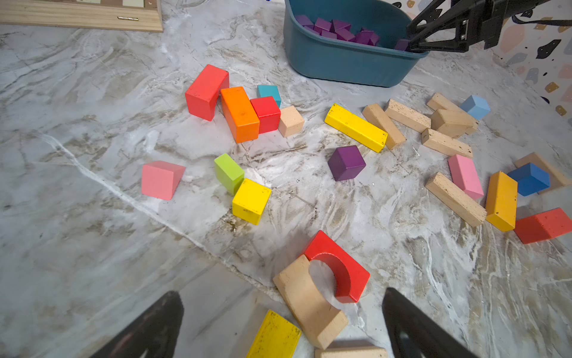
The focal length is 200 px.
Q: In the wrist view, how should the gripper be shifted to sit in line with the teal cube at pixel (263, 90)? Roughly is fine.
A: left 0.03 meters, up 0.07 meters
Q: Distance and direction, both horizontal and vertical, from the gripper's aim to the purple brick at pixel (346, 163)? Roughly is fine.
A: right 0.07 meters, up 0.01 meters
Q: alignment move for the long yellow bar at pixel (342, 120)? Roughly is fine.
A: right 0.09 meters, up 0.04 meters
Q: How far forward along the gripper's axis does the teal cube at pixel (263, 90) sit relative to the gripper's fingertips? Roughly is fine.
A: ~0.24 meters
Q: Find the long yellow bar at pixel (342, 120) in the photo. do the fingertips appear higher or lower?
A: lower
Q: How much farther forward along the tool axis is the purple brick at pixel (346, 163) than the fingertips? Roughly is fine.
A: ~0.15 meters
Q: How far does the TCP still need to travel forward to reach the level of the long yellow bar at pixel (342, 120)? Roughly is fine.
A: ~0.23 meters
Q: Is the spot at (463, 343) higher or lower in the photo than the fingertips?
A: lower
